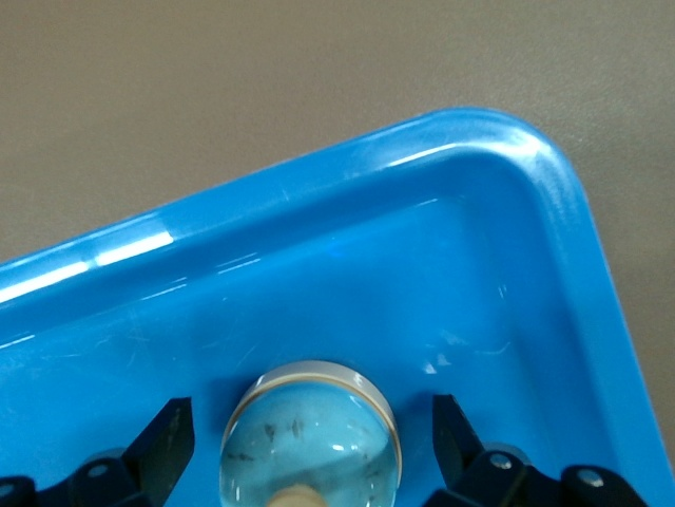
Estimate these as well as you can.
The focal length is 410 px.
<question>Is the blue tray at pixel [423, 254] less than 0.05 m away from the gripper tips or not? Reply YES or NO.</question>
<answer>NO.</answer>
